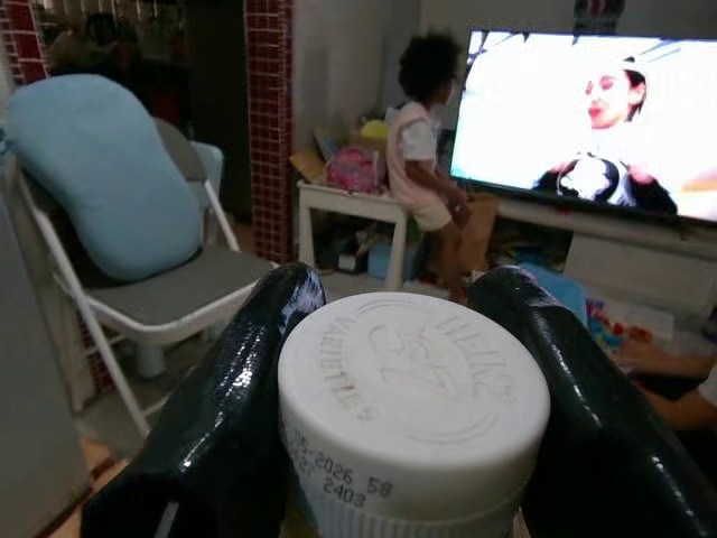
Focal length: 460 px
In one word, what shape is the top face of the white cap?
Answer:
Round
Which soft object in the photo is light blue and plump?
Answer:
A cushion
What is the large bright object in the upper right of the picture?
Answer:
It is a television that is switched on.
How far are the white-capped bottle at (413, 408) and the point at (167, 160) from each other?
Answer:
Estimated: 1.137 m.
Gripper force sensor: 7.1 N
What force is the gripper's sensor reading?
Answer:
7.1 N
